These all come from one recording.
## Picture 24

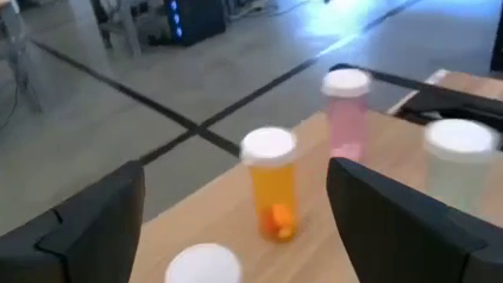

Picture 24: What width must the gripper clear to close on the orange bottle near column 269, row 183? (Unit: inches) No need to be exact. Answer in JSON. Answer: {"result_in": 1}
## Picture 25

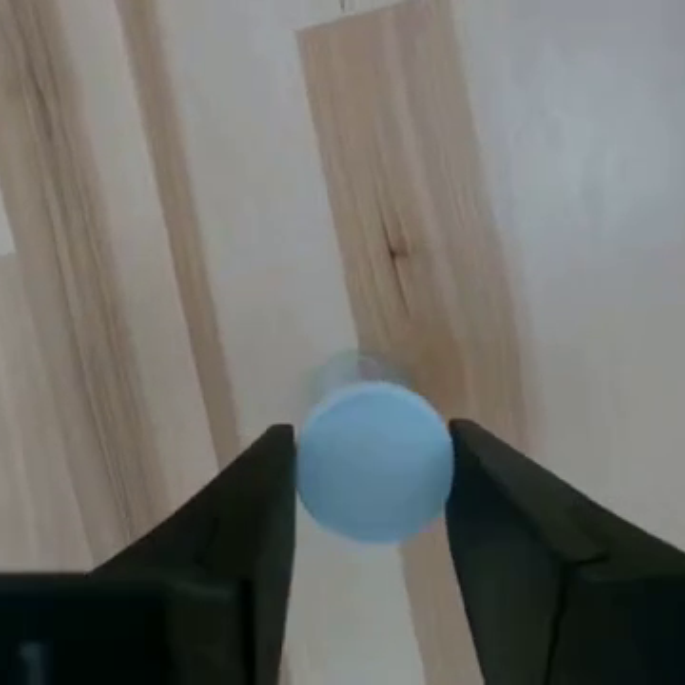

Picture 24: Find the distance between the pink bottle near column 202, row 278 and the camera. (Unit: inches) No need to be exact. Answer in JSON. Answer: {"result_in": 5}
